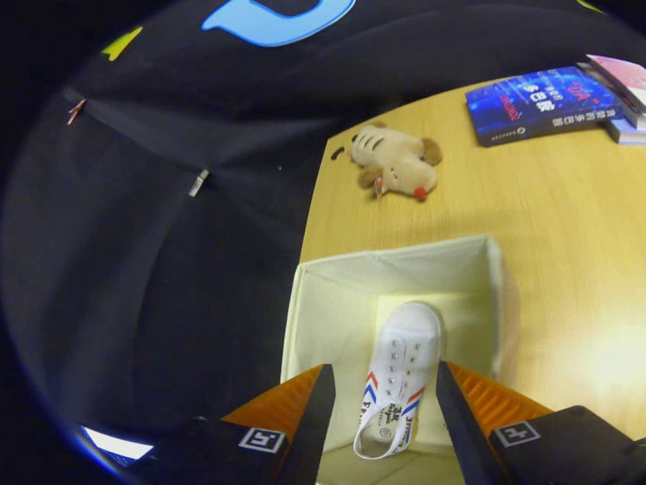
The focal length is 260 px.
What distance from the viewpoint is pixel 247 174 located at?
35.72 inches

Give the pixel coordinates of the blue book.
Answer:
(539,102)

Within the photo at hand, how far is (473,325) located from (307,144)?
79.7 centimetres

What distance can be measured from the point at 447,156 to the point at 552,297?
327 mm

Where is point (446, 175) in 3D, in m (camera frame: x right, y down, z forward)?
(0.202, -0.136, 0.403)

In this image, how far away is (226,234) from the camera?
867mm

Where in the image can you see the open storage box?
(326, 303)

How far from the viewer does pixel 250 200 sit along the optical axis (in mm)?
944

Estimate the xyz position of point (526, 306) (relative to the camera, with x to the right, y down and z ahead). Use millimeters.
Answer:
(234, 84, 234)

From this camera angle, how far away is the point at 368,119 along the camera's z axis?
0.71 m

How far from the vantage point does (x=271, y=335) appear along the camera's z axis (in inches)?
33.63

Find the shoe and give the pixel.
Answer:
(398,379)

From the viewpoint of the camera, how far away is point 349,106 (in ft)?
2.20

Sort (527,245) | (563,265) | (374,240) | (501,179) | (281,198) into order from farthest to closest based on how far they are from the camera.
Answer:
(281,198), (374,240), (501,179), (527,245), (563,265)

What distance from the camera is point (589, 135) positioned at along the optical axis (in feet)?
0.72

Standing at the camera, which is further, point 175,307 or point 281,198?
point 281,198

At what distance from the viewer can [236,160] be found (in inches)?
33.95

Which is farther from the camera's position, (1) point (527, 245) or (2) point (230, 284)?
(2) point (230, 284)

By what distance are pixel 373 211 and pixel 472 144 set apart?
9.17 inches

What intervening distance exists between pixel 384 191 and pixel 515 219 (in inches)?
9.34
